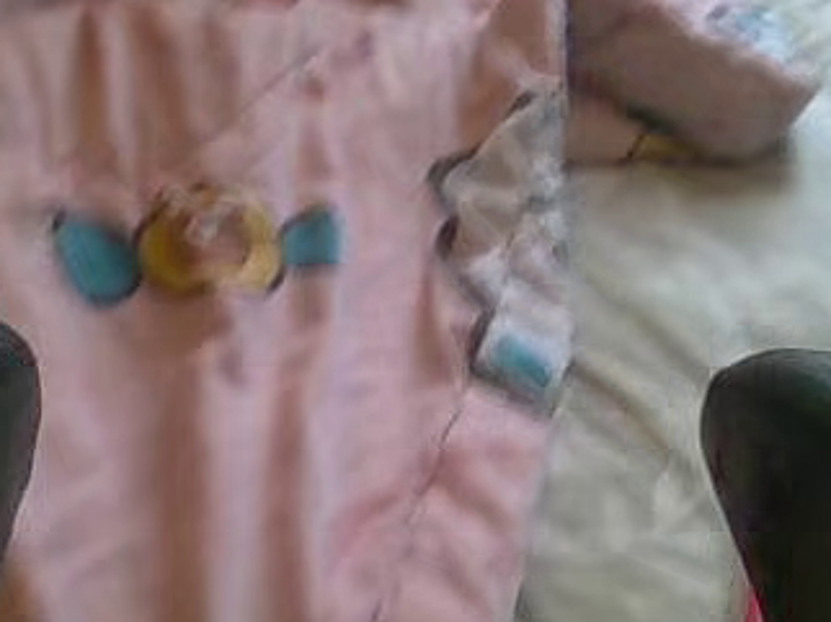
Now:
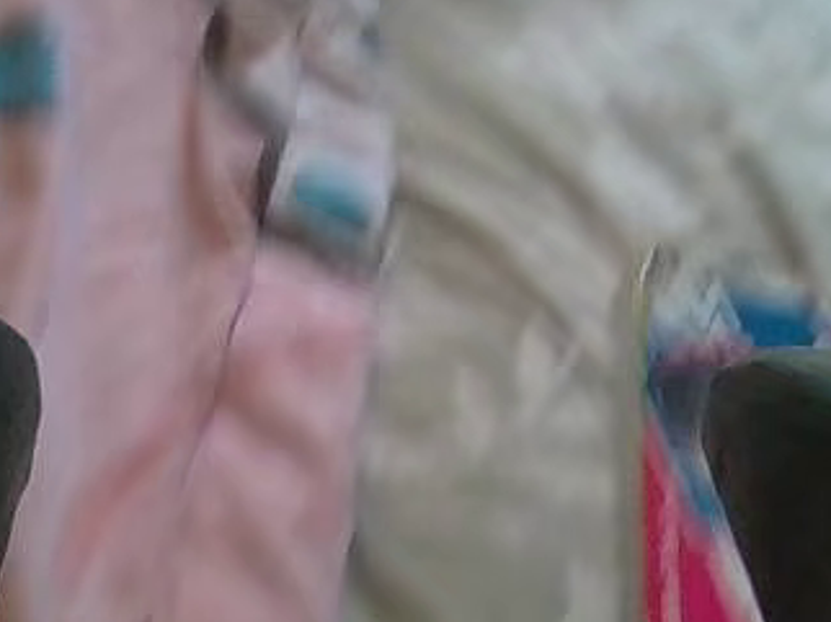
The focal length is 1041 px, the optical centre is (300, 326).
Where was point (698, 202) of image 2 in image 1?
hidden
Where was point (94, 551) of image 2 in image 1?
[347, 551]
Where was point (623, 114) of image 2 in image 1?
[753, 336]
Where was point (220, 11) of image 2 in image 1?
[452, 220]
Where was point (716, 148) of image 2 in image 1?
hidden
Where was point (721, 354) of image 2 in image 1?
hidden
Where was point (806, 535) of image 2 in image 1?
on the gripper
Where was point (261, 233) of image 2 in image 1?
[471, 374]
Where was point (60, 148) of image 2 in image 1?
[336, 295]
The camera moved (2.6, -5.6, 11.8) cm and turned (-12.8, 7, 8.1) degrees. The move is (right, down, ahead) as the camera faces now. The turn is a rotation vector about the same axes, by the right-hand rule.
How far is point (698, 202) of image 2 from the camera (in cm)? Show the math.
In image 1: hidden, so can't triangulate
Depth by eye ~ 38.6 cm
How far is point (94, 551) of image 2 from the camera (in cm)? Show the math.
In image 1: (347, 551)
Lens distortion: small
Without the rotation = (347, 551) rotated by (12.8, -7, -8.1) degrees = (234, 316)
Disparity in y = 316 - 551 = -235 px
Pixels from centre = 316 - 326 = -10 px
Depth = (focal length * move down - pixels from centre * move ahead) / disparity = (1041 * (-5.6) - (-10) * 11.8) / (-235) = (-5829.6 - (-118)) / (-235) = -5711.6 / (-235) = 24.3 cm
